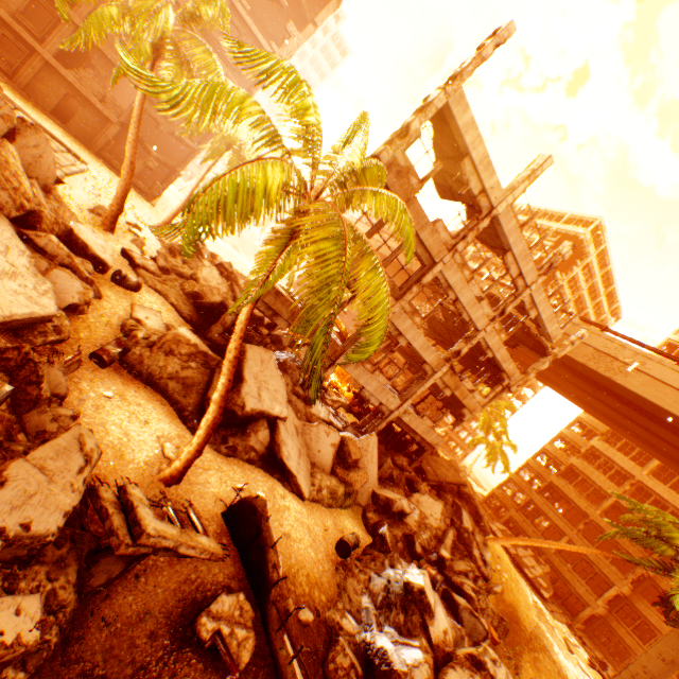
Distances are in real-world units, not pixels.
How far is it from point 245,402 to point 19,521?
5863mm

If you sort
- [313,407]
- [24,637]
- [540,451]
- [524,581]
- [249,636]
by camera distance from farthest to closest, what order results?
[540,451], [524,581], [313,407], [249,636], [24,637]

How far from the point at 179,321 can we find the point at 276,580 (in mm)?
10663

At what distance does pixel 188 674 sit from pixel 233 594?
1.23m

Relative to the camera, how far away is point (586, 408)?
34281 millimetres

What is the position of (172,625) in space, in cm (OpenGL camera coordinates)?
(-281, -480, -570)

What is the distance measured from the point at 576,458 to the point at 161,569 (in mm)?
44750

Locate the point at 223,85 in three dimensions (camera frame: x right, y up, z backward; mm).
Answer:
(-2072, 4532, -6055)

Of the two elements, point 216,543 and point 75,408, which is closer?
point 216,543

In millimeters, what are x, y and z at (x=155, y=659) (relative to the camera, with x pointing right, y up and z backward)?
(-2800, -4866, -5164)

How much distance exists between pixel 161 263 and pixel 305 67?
7182 cm

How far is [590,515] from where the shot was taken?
34.6m

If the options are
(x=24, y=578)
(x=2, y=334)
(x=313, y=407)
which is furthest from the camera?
(x=313, y=407)

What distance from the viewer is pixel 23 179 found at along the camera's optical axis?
336 inches

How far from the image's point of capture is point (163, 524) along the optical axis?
18.5ft

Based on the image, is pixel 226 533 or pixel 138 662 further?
pixel 226 533

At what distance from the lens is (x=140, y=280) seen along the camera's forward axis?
1240 centimetres

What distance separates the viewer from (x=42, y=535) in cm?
451

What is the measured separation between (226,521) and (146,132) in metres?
40.4

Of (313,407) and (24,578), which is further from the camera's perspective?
(313,407)

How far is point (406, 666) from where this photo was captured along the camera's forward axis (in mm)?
7789

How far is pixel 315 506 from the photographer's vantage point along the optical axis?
37.9 ft

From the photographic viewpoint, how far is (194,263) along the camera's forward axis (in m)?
19.7
